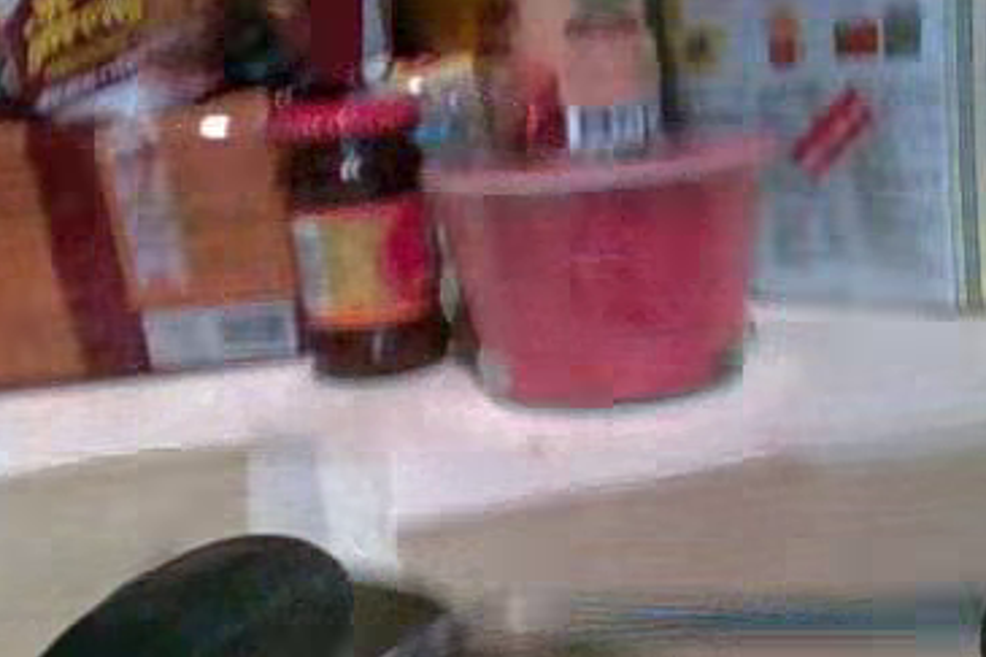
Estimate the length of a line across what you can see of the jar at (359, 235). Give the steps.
Physical span ≈ 10.6 cm
Opposite edges: (341, 98), (378, 374)
Span in pixels = √((378 - 341)² + (374 - 98)²) = 278 px
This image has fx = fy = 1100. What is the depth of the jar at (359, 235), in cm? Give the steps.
Distance from the camera = focal length · physical span / span in pixels = 1100 · 10.6 / 278 = 41.9 cm
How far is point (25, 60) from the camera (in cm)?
42.9
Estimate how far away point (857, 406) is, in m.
0.364
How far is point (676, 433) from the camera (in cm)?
35.7
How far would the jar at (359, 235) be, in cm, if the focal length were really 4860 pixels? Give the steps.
Distance from the camera = focal length · physical span / span in pixels = 4860 · 10.6 / 278 = 185.3 cm
